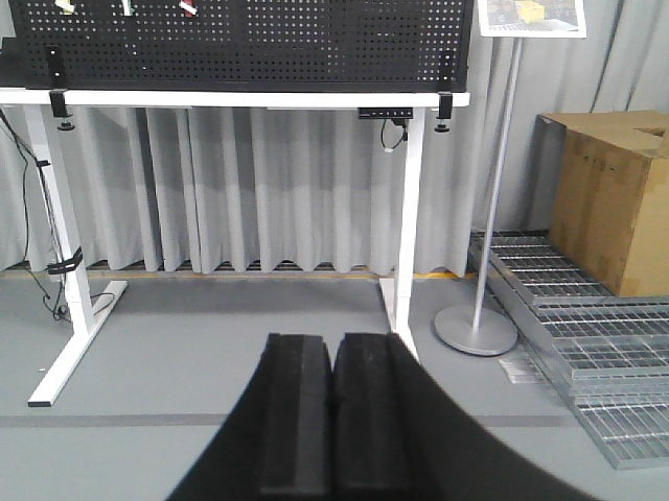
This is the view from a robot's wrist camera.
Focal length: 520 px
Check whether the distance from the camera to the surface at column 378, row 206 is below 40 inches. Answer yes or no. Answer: No.
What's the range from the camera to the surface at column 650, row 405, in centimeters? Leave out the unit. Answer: 143.5
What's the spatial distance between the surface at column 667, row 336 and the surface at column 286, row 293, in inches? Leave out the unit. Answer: 50.1
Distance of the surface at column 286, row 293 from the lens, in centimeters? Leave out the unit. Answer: 204.2
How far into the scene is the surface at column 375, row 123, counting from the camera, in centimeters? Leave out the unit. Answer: 189.1
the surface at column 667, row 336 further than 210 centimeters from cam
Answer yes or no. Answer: No.
